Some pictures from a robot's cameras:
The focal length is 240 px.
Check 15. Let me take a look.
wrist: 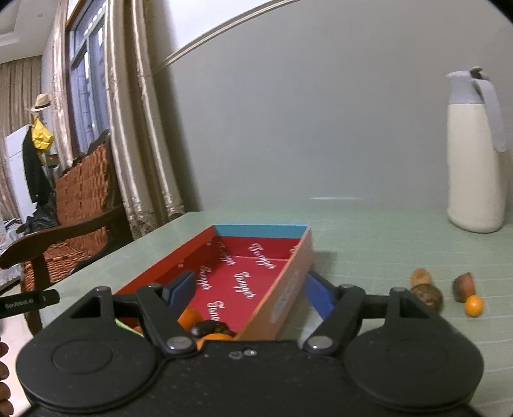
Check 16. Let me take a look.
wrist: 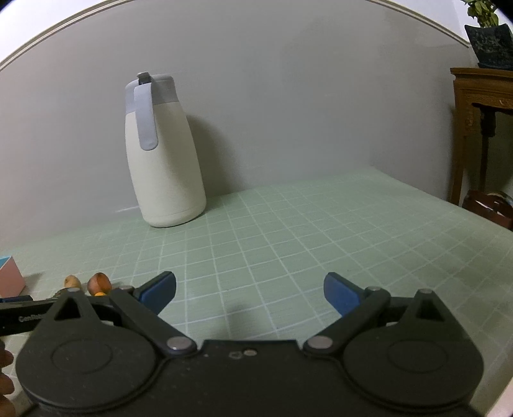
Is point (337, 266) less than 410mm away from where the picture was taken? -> yes
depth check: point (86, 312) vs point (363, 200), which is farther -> point (363, 200)
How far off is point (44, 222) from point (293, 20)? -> 815mm
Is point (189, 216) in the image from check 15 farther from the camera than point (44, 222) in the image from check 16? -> yes
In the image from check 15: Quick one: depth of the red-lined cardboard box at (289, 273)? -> 238mm
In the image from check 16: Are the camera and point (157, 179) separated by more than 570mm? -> no
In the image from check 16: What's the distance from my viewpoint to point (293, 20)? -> 419mm
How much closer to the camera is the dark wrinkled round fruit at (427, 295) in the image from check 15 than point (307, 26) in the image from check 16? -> 257mm
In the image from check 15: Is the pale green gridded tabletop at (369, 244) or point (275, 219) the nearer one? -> the pale green gridded tabletop at (369, 244)
